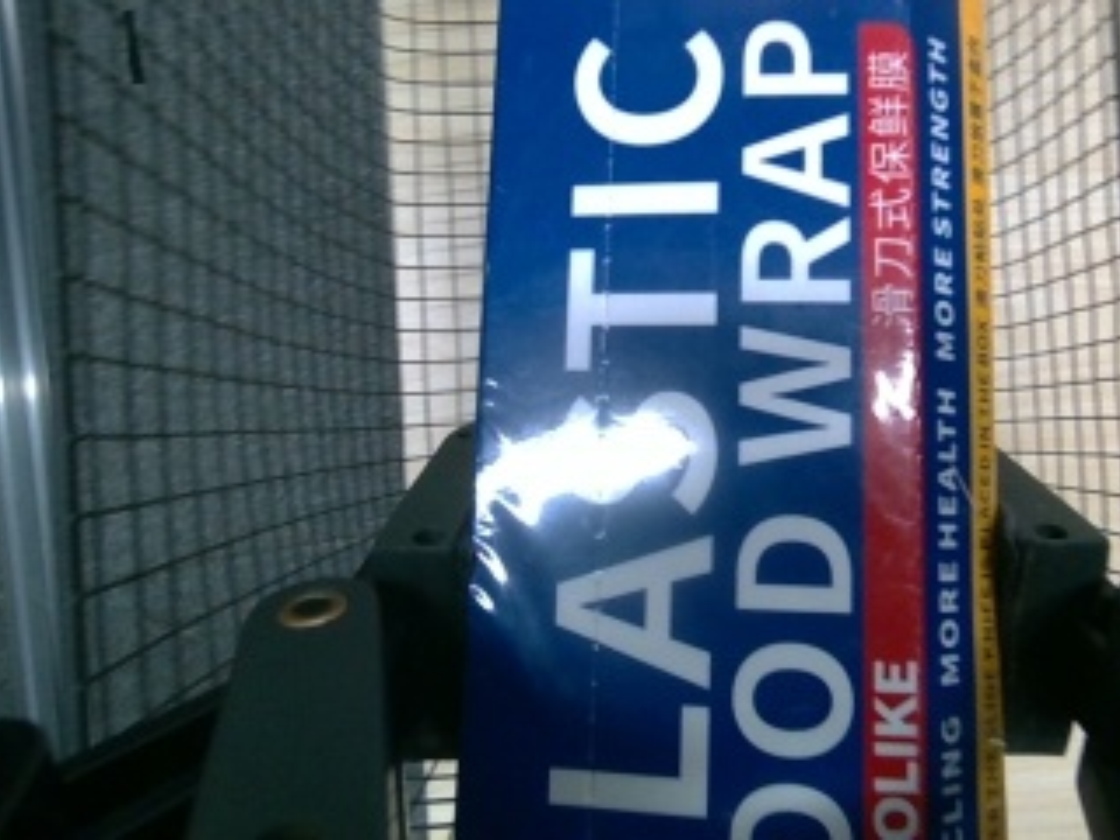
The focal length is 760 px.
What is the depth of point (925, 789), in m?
0.07
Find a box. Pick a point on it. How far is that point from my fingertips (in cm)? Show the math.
Where the fingertips would meet: pixel (698, 470), depth ≈ 11.4 cm
Box: pixel (733, 666), depth ≈ 7.0 cm
Ahead = object depth − fingertip depth = 7.0 − 11.4 = -4.4 cm
Right of the fingertips ≈ 0.0 cm
Down from the fingertips ≈ 1.5 cm
Total distance = √(ahead² + right² + down²) = √((-4.4)² + 0.0² + 1.5²) = 4.6 cm
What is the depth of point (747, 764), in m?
0.07
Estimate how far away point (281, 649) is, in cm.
6.3
